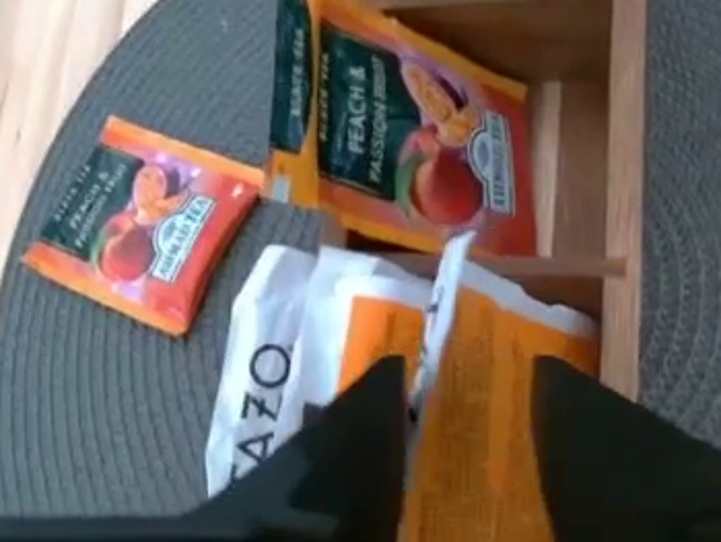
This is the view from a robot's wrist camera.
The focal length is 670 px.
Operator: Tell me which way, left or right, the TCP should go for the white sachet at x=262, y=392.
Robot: left
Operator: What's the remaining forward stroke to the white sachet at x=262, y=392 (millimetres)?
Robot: 28
